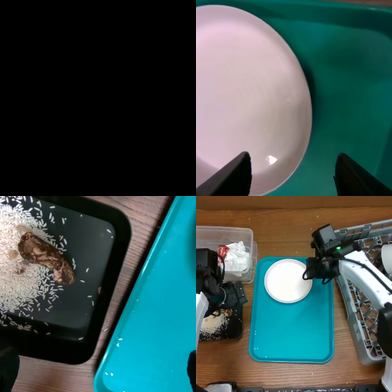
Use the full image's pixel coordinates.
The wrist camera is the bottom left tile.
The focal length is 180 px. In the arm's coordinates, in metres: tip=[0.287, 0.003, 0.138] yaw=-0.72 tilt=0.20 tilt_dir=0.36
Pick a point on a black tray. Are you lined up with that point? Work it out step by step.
Black tray: at (111, 240)
Where the gripper would land: (92, 290)
Gap right in the picture ≈ 0.023 m
Gap up in the picture ≈ 0.063 m
Picture right, in the arm's axes = (cos(yaw), sin(yaw)) = (cos(-0.72), sin(-0.72)) = (0.752, -0.659)
Picture up, in the arm's axes = (-sin(yaw), cos(yaw)) = (0.659, 0.752)
Move = gap right × picture right + gap up × picture up = 0.023 × (0.752, -0.659) + 0.063 × (0.659, 0.752) = (0.059, 0.032) m
Target = tip + move = (0.287, 0.003) + (0.059, 0.032) = (0.346, 0.035) m
Length of the move = √(0.059² + 0.032²) = 0.067 m
Lined up (within 0.02 m)? 0.067 ≥ 0.02, so no
